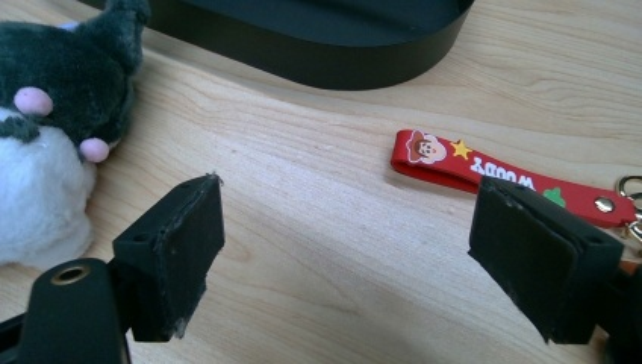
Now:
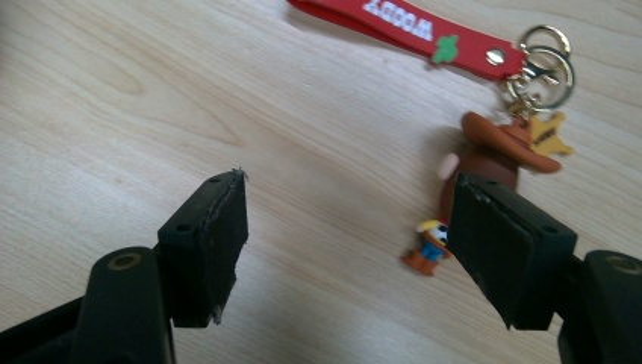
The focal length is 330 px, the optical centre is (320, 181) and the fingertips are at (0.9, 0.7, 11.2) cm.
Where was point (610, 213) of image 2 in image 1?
out of view
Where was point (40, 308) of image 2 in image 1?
out of view
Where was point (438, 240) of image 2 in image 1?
out of view
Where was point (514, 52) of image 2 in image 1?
[620, 199]
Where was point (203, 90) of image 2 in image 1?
[314, 253]
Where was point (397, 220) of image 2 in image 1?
out of view
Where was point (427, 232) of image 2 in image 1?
out of view
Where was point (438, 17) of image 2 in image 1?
[534, 173]
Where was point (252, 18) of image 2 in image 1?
[359, 183]
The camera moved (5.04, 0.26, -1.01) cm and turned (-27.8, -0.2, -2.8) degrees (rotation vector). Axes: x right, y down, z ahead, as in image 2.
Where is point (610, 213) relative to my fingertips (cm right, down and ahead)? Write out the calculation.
In image 1: out of view, so can't triangulate
Depth ≈ 15.4 cm
Right of the camera ≈ 13.7 cm
Down from the camera ≈ 1.5 cm
Offset = (right, down, depth) - fingertips = (13.7, 1.5, 15.4) - (0.9, 0.7, 11.2) = (12.8, 0.8, 4.2) cm
Would the fingertips close on that exact spot? no
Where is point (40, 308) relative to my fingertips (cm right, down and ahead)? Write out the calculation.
In image 1: out of view, so can't triangulate
Depth ≈ 14.4 cm
Right of the camera = (x - centre x) · depth / focal length = (40 - 320) · 14.4 / 330 = -12.2 cm
Down from the camera = (y - centre y) · depth / focal length = (308 - 181) · 14.4 / 330 = 5.5 cm
Offset = (right, down, depth) - fingertips = (-12.2, 5.5, 14.4) - (0.9, 0.7, 11.2) = (-13.1, 4.8, 3.2) cm
Would the fingertips close on that exact spot? no
